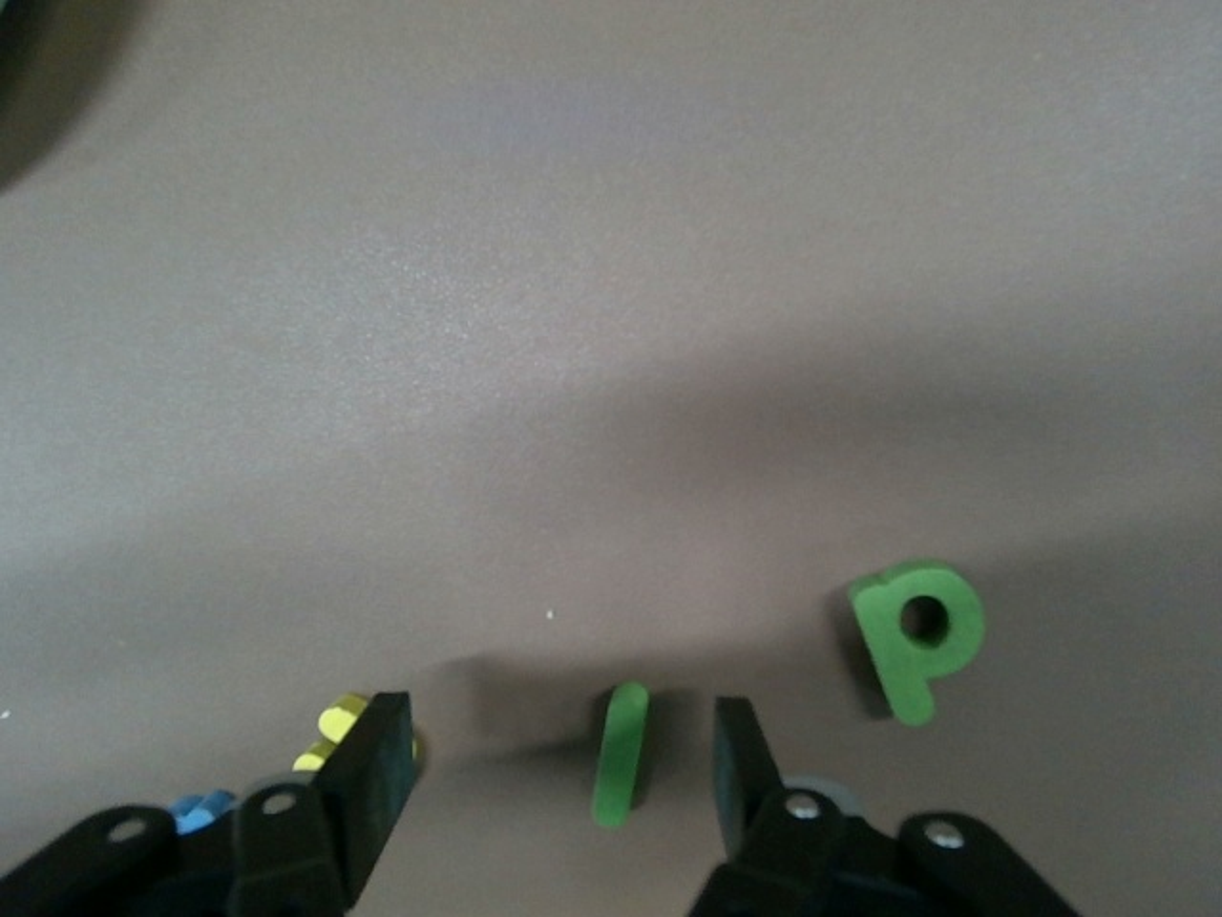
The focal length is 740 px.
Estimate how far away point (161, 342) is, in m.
0.172
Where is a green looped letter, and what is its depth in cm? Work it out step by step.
Location: (909, 660)
Edges: (873, 658), (982, 616)
Size in the image = √((982 − 873)² + (658 − 616)²) = 117 px
Actual size ≈ 2.4 cm
Distance from the camera = focal length × actual size ÷ size in the image = 740 × 2.4 ÷ 117 = 15.2 cm
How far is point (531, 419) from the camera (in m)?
0.165
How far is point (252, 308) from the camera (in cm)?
16.9
